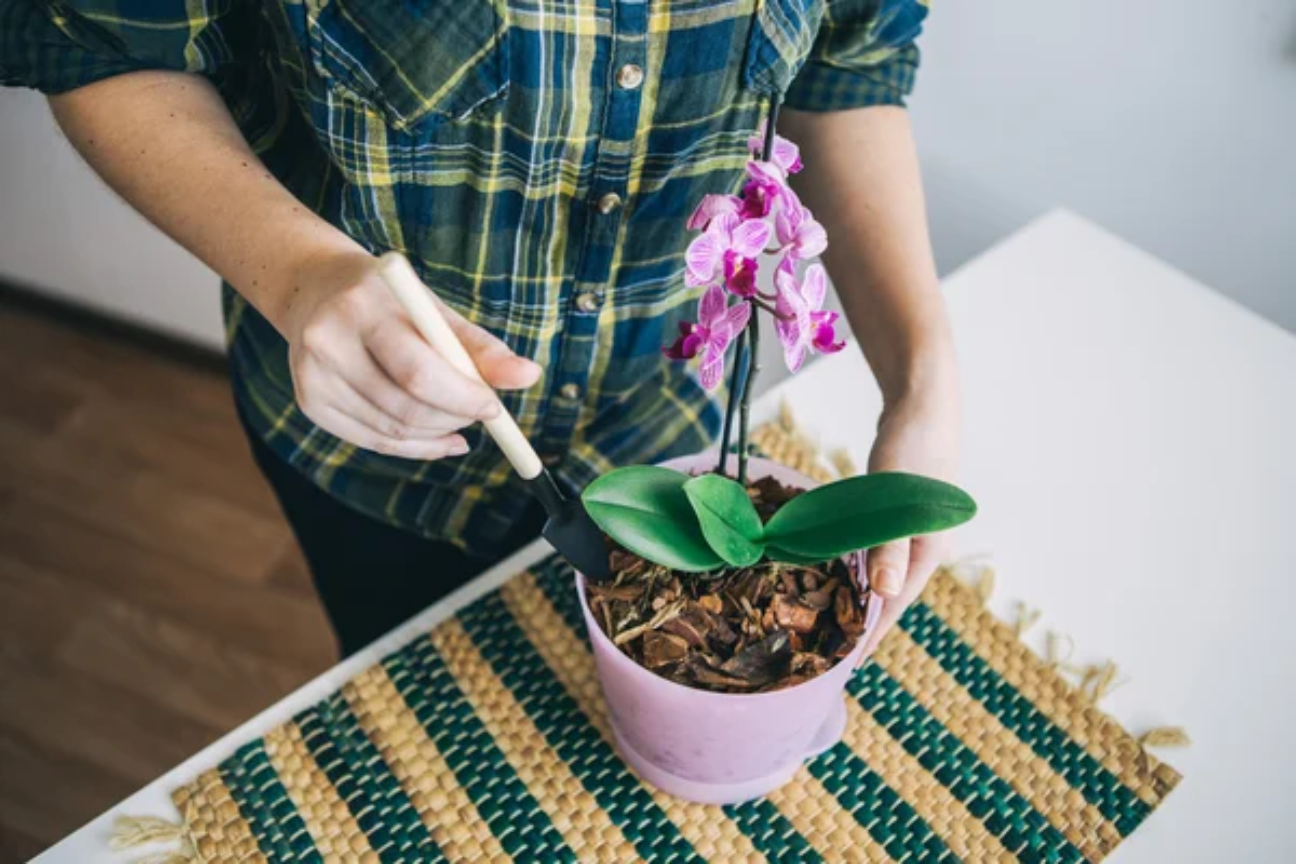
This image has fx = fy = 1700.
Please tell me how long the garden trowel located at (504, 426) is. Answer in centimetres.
Best guess, 16.5 cm.
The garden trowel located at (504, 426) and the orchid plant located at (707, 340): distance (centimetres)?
Estimated: 9.0 cm.
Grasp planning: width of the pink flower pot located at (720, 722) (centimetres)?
Close to 13.1 cm.
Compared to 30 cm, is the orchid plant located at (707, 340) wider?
No
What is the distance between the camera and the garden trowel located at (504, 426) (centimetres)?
About 69.1 cm.
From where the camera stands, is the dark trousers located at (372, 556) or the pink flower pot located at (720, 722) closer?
The pink flower pot is nearer.
